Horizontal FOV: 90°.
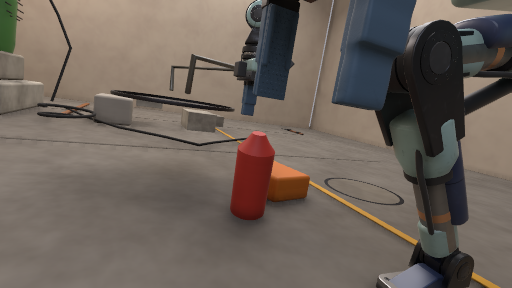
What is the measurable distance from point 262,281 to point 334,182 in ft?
2.517

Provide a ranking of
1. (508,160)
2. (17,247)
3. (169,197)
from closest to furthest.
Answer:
1. (17,247)
2. (169,197)
3. (508,160)

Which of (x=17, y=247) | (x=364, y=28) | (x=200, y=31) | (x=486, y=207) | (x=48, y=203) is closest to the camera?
(x=364, y=28)

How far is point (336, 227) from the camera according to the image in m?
0.667

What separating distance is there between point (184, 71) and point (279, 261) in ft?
10.299

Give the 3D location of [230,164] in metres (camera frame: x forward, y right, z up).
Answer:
(1.135, -0.113, -0.091)

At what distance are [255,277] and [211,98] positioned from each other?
10.507ft

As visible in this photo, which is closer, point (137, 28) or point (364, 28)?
point (364, 28)

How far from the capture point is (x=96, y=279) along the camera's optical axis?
369 millimetres

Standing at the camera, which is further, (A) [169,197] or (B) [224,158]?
(B) [224,158]

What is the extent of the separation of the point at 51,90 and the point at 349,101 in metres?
3.481

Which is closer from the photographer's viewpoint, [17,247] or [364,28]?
[364,28]

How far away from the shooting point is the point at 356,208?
808 millimetres

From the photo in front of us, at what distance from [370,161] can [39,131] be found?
6.341ft

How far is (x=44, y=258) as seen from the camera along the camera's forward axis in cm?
39.4

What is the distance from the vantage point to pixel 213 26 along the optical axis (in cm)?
327.9

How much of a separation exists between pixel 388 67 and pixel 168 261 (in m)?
0.439

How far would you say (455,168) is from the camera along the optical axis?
1.165 feet

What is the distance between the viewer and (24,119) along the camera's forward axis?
1393 mm

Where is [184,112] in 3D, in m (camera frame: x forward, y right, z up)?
(2.097, -0.584, 0.257)

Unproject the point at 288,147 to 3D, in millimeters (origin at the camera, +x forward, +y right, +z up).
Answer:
(1890, 239, -26)

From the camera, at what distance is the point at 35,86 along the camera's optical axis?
181.8cm

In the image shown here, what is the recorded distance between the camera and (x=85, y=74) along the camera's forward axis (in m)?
2.836
